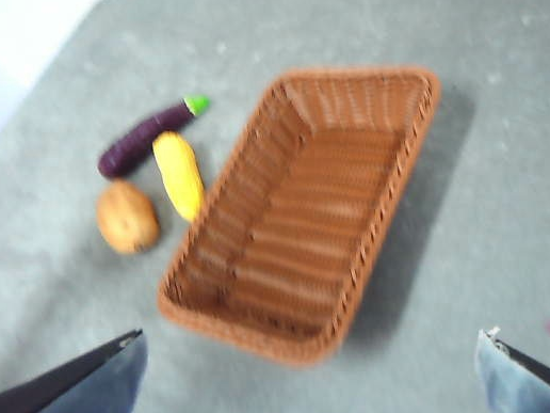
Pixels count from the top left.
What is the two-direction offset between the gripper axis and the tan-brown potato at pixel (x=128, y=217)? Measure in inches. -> 8.3 in left, 3.3 in down.
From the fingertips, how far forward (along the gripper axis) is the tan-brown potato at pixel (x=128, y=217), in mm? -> 386 mm.
